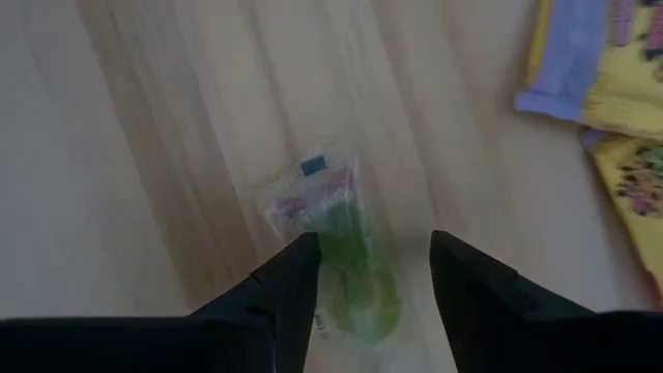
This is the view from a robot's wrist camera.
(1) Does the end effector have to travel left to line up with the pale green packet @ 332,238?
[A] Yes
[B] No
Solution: A
